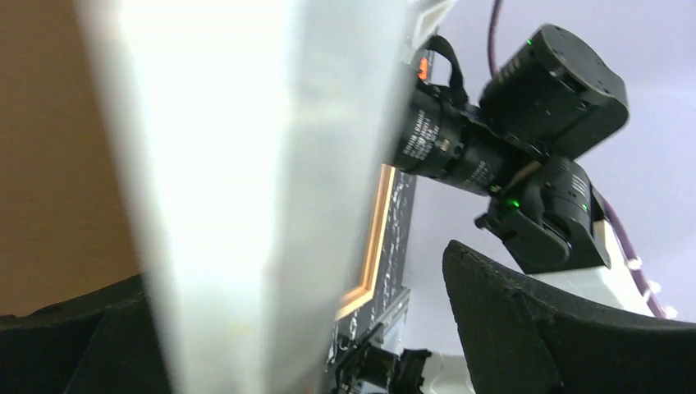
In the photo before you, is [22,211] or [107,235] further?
[107,235]

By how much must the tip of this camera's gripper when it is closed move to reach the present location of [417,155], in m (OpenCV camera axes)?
(0.053, -0.048, 0.087)

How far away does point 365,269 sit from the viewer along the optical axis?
58.7 centimetres

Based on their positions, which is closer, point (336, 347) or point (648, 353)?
point (648, 353)

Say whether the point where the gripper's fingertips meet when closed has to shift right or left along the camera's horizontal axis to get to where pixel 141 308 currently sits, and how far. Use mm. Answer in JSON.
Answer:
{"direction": "left", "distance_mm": 44}

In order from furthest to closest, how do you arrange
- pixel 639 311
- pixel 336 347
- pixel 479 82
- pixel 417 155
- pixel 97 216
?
1. pixel 479 82
2. pixel 336 347
3. pixel 639 311
4. pixel 417 155
5. pixel 97 216

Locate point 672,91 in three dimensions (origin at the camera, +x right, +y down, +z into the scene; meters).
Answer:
(0.590, -0.194, 0.625)

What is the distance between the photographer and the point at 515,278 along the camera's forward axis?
9.7 cm

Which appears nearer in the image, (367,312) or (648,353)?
(648,353)

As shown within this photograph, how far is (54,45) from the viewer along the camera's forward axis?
0.522 ft

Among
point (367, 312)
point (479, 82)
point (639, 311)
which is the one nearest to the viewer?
point (639, 311)

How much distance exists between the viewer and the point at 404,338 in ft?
2.981

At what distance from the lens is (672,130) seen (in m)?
0.630

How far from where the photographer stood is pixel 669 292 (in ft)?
2.138

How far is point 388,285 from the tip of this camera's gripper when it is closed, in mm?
612

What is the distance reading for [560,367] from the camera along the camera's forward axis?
0.069 metres

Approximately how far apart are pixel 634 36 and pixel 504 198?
2.121 feet

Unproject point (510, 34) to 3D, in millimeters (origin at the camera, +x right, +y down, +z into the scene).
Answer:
(354, -347, 735)

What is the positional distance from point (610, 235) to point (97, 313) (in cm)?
32.2

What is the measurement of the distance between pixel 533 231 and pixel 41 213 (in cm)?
28.1

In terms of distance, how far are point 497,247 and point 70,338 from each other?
0.818 meters

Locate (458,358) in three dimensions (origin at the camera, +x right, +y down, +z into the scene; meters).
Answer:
(0.183, 0.247, 0.552)

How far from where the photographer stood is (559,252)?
0.240m

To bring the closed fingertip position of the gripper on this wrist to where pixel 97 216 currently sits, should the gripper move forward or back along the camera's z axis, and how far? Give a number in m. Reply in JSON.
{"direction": "forward", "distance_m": 0.039}

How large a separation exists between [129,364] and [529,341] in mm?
90

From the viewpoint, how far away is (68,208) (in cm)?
17.5

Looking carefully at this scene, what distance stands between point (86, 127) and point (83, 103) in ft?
0.039
